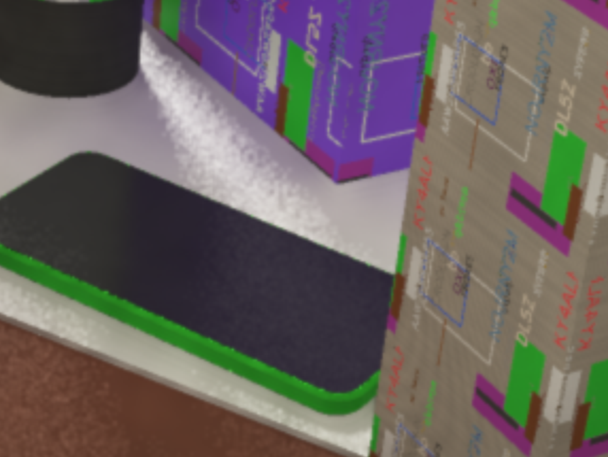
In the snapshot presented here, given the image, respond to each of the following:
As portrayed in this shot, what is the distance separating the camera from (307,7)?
751 mm

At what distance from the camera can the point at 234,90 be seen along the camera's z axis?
2.649 feet

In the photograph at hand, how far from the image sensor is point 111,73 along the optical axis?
2.621 feet

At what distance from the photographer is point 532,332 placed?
0.532m

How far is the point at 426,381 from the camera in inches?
22.74

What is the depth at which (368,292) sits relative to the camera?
0.686 m
